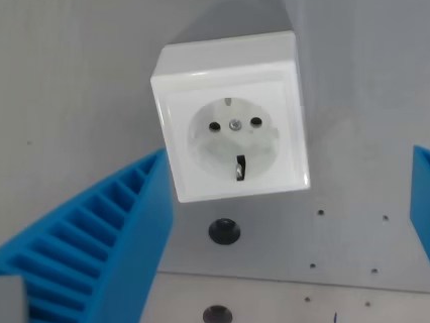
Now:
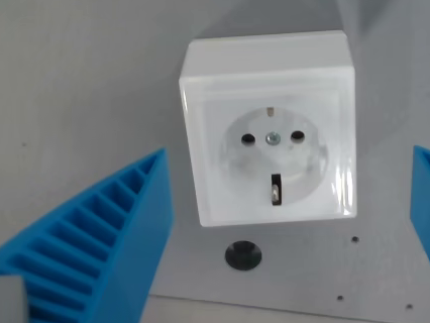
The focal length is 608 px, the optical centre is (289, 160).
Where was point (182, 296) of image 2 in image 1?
[174, 270]
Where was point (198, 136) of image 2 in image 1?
[170, 125]
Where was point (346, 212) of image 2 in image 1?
[302, 185]
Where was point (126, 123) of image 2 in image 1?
[114, 120]
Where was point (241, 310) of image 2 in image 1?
[227, 281]
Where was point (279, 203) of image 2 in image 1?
[242, 178]
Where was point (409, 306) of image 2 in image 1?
[374, 270]
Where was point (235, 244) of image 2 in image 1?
[217, 222]
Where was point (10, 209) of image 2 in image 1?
[20, 200]
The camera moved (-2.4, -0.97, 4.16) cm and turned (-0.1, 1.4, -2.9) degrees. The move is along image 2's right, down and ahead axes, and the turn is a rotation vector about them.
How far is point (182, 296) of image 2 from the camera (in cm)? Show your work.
Same point in image 1: (174, 270)
Lens distortion: small
Without the rotation = (174, 270) rotated by (0.1, -1.4, 2.9) degrees = (153, 263)
Shift in y = 263 - 296 = -33 px
Pixels from centre = 263 - 160 = 103 px
Depth = (focal length * move down - pixels from centre * move ahead) / shift = (608 * (-0.97) - 103 * 4.16) / (-33) = (-589.76 - 428.48) / (-33) = -1018.24 / (-33) = 30.9 cm
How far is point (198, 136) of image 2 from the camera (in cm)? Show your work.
Same point in image 1: (170, 125)
Lens distortion: small
Without the rotation = (170, 125) rotated by (0.1, -1.4, 2.9) degrees = (156, 117)
Shift in x = 156 - 198 = -42 px
Pixels from centre = 156 - 289 = -133 px
Depth = (focal length * move right - pixels from centre * move ahead) / shift = (608 * (-2.4) - (-133) * 4.16) / (-42) = (-1459.2 - (-553.28)) / (-42) = -905.92 / (-42) = 21.6 cm
